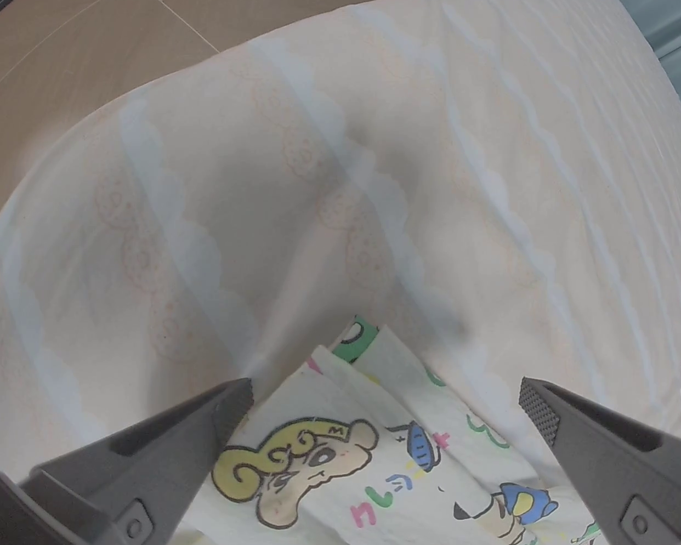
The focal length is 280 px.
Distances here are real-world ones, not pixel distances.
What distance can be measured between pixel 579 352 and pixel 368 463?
0.164 meters

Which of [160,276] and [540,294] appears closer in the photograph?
[160,276]

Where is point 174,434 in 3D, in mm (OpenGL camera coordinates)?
(-39, -38, -58)

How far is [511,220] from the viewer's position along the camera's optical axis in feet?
0.469

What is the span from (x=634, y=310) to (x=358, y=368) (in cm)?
26.3

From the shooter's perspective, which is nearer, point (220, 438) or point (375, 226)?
point (220, 438)

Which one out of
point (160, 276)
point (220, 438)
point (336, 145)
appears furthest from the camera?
point (336, 145)

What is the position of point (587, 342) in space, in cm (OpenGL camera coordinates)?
(17.0, -5.4, -15.3)

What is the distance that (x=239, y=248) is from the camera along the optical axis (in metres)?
0.108

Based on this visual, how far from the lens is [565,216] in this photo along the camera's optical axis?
15.6 centimetres

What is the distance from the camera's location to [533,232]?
0.482 feet

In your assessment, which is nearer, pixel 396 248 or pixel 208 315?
pixel 208 315

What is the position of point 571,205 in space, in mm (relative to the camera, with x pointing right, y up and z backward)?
(164, 46, -159)

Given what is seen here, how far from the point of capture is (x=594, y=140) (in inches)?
7.05

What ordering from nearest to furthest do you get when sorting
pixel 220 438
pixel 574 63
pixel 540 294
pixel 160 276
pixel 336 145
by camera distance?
pixel 220 438 → pixel 160 276 → pixel 336 145 → pixel 540 294 → pixel 574 63

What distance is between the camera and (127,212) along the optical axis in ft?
0.324

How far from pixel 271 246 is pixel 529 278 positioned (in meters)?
0.140

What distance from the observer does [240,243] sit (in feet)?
0.355

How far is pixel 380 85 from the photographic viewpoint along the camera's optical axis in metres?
0.130

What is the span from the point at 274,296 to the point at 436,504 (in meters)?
0.103

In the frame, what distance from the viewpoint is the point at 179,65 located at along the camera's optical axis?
518mm

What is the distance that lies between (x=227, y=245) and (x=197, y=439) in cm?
6.7

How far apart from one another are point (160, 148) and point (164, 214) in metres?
0.030
